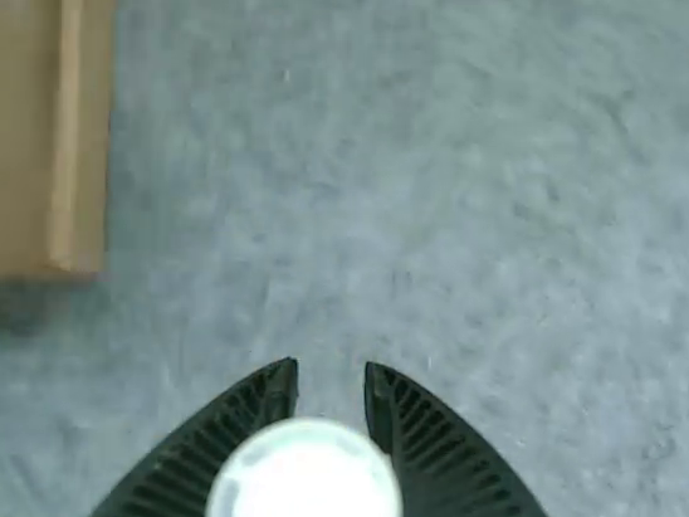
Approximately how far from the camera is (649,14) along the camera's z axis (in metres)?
0.26

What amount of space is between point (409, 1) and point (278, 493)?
8.79 inches

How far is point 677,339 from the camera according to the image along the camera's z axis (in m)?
0.24

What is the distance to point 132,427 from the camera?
0.21 m

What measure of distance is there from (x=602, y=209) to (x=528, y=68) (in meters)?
0.07

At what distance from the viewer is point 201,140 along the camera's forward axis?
0.755 ft

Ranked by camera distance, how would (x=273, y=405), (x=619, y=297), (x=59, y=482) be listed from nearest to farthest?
1. (x=273, y=405)
2. (x=59, y=482)
3. (x=619, y=297)

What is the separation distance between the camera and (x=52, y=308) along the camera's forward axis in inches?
8.47

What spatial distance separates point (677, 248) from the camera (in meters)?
0.24

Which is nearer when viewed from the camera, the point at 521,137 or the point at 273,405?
the point at 273,405

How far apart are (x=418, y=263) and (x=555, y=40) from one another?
0.12 meters

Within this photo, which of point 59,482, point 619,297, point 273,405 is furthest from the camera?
point 619,297

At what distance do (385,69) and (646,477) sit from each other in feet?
0.66

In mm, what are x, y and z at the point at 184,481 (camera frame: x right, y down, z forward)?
(-25, 34, 88)

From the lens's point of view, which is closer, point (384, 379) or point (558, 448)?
point (384, 379)

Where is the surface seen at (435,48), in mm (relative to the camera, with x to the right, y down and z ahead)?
(39, -90, 246)

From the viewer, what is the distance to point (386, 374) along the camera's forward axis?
0.409 feet

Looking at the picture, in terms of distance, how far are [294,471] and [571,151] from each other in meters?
0.21

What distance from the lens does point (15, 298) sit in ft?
0.70

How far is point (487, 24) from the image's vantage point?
0.25 m

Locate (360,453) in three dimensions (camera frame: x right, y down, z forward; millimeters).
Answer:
(2, 30, 86)

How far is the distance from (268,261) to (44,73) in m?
0.11

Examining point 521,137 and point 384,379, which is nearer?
point 384,379
